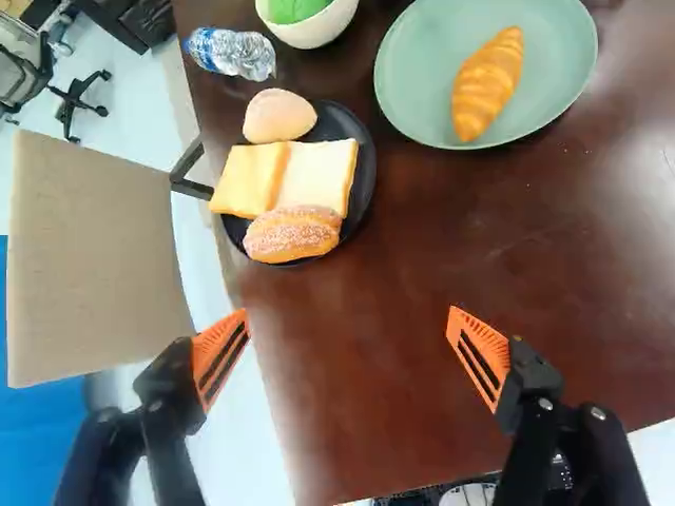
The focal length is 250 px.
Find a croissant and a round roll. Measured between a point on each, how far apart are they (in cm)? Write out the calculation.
Croissant: at (487, 85), depth ≈ 27.4 cm
Round roll: at (280, 117), depth ≈ 34.9 cm
Offset in the image plane ≈ 24.7 cm
Depth offset = 34.9 - 27.4 = 7.5 cm
Distance = √(offset in the image plane² + depth offset²) = √(24.7² + 7.5²) = 25.8 cm
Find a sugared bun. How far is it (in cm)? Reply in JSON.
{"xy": [293, 237], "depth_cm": 28.7}
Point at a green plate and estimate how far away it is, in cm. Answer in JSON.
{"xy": [422, 63], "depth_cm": 34.0}
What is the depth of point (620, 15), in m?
0.276
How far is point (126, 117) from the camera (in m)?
1.780
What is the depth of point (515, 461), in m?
0.085
